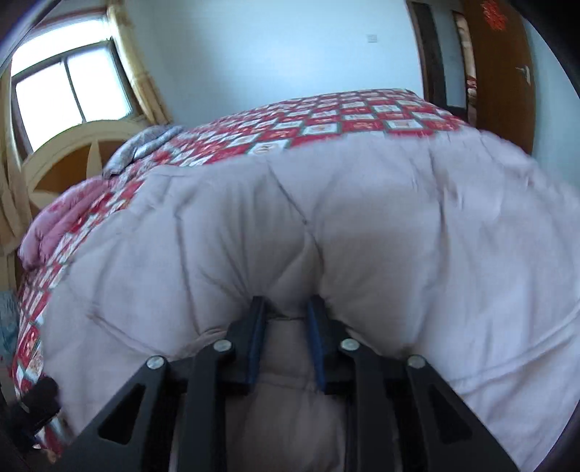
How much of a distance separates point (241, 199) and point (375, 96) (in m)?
0.889

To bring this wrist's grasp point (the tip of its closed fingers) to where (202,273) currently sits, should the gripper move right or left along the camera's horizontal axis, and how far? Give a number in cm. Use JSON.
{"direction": "left", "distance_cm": 4.7}

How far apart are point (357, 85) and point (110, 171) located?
2091 millimetres

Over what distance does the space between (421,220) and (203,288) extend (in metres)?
0.130

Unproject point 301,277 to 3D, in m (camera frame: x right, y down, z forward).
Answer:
(0.009, 0.016, 0.116)

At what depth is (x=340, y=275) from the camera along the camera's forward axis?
11.2 cm

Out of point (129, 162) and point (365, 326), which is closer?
point (365, 326)

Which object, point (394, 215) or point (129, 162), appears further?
point (129, 162)

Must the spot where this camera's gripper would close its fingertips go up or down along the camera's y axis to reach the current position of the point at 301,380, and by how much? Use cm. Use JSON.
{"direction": "down", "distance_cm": 2.0}

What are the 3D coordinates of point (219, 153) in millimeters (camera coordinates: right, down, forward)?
(-152, -223, 477)

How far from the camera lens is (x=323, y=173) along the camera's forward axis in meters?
0.159

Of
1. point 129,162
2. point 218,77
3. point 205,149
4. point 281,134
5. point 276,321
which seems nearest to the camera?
point 276,321

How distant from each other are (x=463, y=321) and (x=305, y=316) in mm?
78

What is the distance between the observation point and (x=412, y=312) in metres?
0.085

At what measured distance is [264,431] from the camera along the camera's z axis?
65 mm

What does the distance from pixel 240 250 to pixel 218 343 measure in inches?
2.43

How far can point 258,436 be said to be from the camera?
0.209ft

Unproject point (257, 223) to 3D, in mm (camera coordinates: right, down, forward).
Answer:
(-16, -14, 133)

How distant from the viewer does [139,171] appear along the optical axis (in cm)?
71.3

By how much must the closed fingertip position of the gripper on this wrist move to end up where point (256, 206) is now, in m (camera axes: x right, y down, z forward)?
(-0.019, -0.063, 0.012)

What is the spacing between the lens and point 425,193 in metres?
0.122

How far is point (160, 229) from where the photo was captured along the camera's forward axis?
5.85 inches

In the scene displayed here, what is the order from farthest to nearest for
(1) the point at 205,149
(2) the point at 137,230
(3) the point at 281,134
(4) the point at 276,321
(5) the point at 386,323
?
(1) the point at 205,149
(3) the point at 281,134
(2) the point at 137,230
(4) the point at 276,321
(5) the point at 386,323

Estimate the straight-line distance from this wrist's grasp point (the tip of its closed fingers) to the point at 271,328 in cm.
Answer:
2.5

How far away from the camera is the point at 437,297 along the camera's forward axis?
0.083 meters

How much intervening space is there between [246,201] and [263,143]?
1.151 ft

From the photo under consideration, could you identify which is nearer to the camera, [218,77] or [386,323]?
[386,323]
